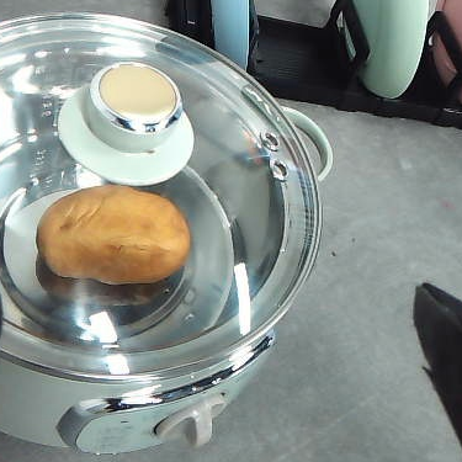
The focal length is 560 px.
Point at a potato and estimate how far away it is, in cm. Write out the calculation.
Pixel: (110, 234)
Edges: (37, 234), (189, 234)
Size in pixels = 189 - 37 = 152 px
Real size: about 9.2 cm
Depth = focal length * real size / size in pixels = 560 * 9.2 / 152 = 33.9 cm
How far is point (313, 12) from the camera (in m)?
0.732
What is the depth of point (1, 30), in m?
0.345
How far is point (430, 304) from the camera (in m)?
0.103
